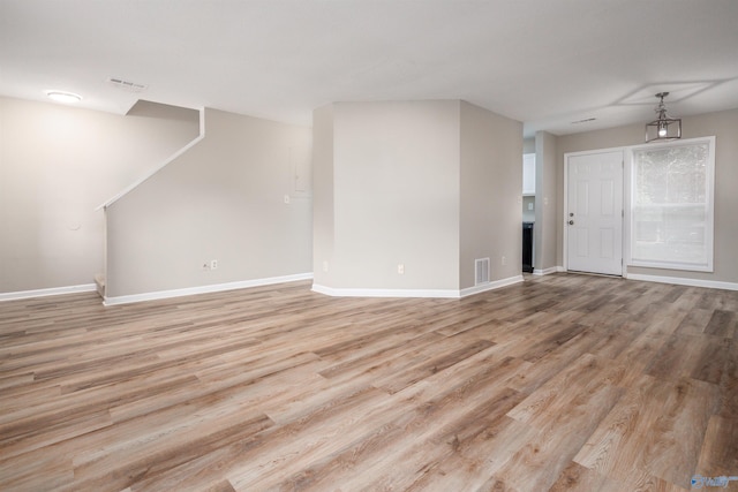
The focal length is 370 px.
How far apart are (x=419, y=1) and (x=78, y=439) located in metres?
3.09

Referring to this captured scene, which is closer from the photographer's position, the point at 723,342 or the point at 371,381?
the point at 371,381

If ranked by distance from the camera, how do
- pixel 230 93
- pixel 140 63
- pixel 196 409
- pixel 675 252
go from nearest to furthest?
pixel 196 409, pixel 140 63, pixel 230 93, pixel 675 252

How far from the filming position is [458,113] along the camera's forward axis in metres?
4.44

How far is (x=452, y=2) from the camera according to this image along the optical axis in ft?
8.07

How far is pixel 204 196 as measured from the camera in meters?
4.91

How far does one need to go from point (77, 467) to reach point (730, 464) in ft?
8.37

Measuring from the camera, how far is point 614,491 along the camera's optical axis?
130 centimetres

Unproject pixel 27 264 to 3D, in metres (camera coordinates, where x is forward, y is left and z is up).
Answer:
(4.56, 4.26, -0.23)

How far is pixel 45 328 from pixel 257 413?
2782 millimetres

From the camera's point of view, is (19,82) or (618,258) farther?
(618,258)

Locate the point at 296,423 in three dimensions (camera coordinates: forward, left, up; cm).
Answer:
(174, 34, -84)

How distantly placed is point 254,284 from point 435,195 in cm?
290

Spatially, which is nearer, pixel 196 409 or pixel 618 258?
pixel 196 409

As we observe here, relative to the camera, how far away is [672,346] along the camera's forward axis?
9.12ft

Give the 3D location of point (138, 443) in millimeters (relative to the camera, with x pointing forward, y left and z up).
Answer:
(1589, 1000, -857)

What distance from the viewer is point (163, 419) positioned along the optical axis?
1.77 meters

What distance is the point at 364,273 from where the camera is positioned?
4621 mm

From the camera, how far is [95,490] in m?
1.31

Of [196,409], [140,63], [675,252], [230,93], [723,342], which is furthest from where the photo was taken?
[675,252]

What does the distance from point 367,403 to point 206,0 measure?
274 centimetres

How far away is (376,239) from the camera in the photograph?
4.57 m

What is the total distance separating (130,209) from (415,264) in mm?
3493
